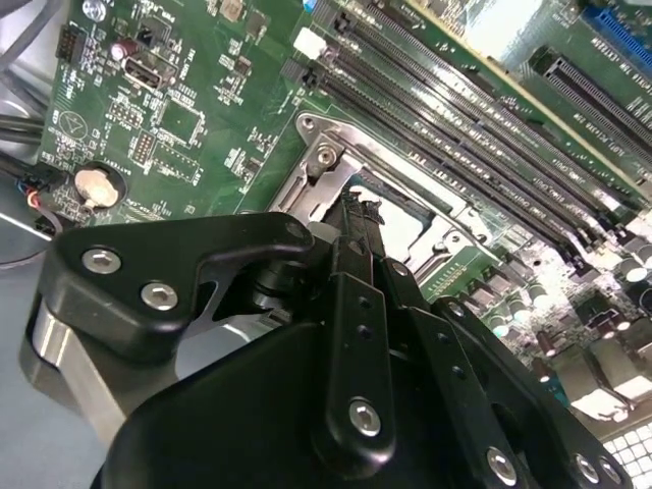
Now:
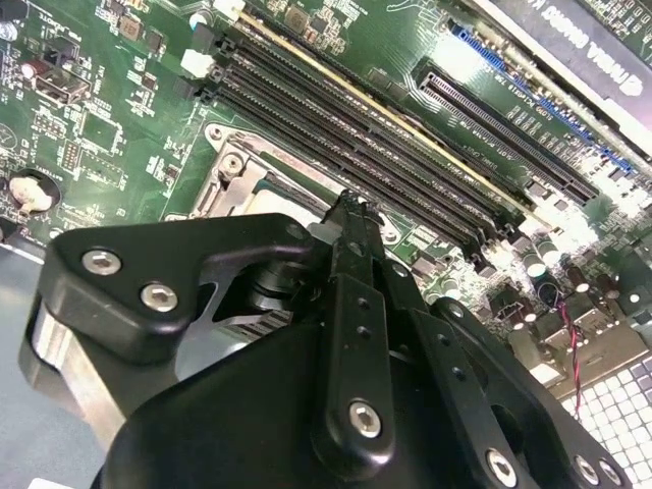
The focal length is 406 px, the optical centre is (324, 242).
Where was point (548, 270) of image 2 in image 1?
[644, 275]
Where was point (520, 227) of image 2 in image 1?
[628, 228]
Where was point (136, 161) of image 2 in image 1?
[214, 154]
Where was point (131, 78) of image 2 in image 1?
[223, 63]
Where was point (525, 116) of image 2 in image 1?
[646, 108]
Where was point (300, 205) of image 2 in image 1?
[391, 202]
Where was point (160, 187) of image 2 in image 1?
[237, 183]
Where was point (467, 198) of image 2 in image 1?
[571, 195]
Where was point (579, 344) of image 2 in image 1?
out of view
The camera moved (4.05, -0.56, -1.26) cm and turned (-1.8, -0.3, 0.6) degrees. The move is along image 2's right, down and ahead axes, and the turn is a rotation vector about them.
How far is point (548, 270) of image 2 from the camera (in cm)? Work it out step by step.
Match in image 1: (644, 275)
Lens distortion: small
With the camera's turn undone = (644, 275) rotated by (1.8, 0.3, -0.6) degrees = (647, 259)
Parallax in x = 647 - 548 = 99 px
Pixels from centre = 647 - 324 = 323 px
Depth = (focal length * move right - pixels from centre * move ahead) / parallax = (406 * 4.05 - 323 * (-1.26)) / 99 = (1644.3 - (-406.98)) / 99 = 2051.28 / 99 = 20.7 cm
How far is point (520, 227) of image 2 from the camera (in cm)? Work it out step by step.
Match in image 1: (628, 228)
Lens distortion: small
With the camera's turn undone = (628, 228) rotated by (1.8, 0.3, -0.6) degrees = (632, 212)
Parallax in x = 632 - 520 = 112 px
Pixels from centre = 632 - 324 = 308 px
Depth = (focal length * move right - pixels from centre * move ahead) / parallax = (406 * 4.05 - 308 * (-1.26)) / 112 = (1644.3 - (-388.08)) / 112 = 2032.38 / 112 = 18.1 cm
